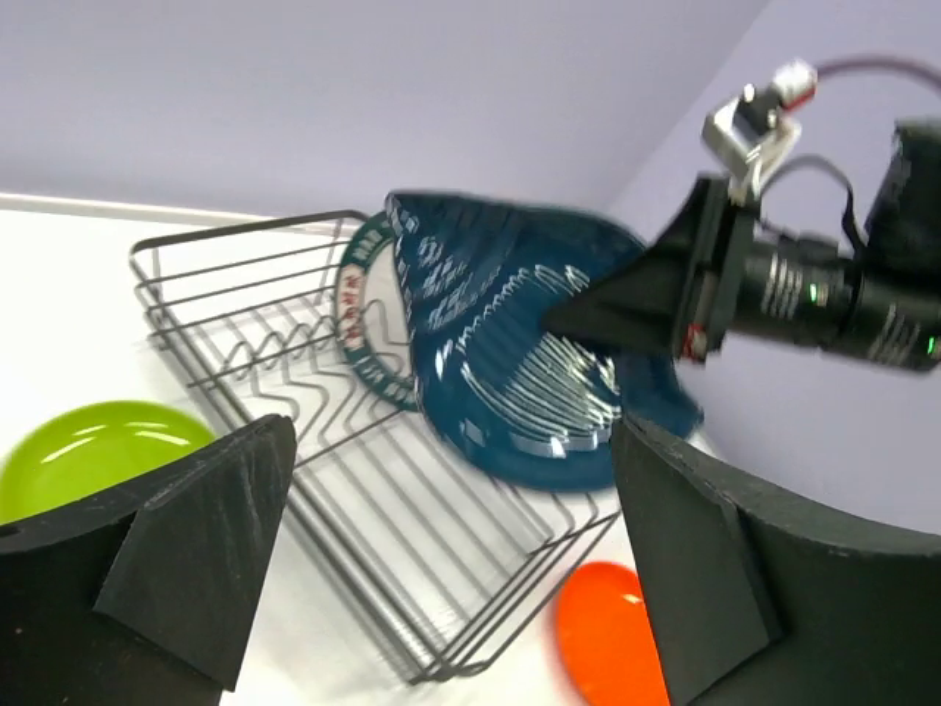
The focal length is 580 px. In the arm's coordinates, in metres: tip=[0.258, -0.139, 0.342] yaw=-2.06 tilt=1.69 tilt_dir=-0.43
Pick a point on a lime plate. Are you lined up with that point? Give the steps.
Lime plate: pixel (103, 444)
Going straight down, the gripper lands: below the image
Gap right in the image ~ -0.154 m
Gap up in the image ~ 0.172 m
Image right, in the arm's axes = (cos(yaw), sin(yaw)) = (cos(-2.06), sin(-2.06)) = (-0.470, -0.883)
Image up, in the arm's axes = (-sin(yaw), cos(yaw)) = (0.883, -0.470)
Move = gap right * image right + gap up * image up = -0.154 * (-0.470, -0.883) + 0.172 * (0.883, -0.470) = (0.224, 0.055) m
Goal = tip + move = (0.258, -0.139) + (0.224, 0.055) = (0.482, -0.084) m
Distance to move = sqrt(0.224**2 + 0.055**2) = 0.231 m
Lined up (within 0.02 m)? 0.231 >= 0.02, so no
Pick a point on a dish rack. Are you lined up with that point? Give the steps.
Dish rack: pixel (443, 558)
Going straight down, the gripper lands: below the image
Gap right in the image ~ 0.132 m
Gap up in the image ~ 0.152 m
Image right, in the arm's axes = (cos(yaw), sin(yaw)) = (cos(-2.06), sin(-2.06)) = (-0.470, -0.883)
Image up, in the arm's axes = (-sin(yaw), cos(yaw)) = (0.883, -0.470)
Move = gap right * image right + gap up * image up = 0.132 * (-0.470, -0.883) + 0.152 * (0.883, -0.470) = (0.072, -0.188) m
Goal = tip + move = (0.258, -0.139) + (0.072, -0.188) = (0.330, -0.327) m
Distance to move = sqrt(0.072**2 + (-0.188)**2) = 0.201 m
Lined up (within 0.02 m)? 0.201 >= 0.02, so no
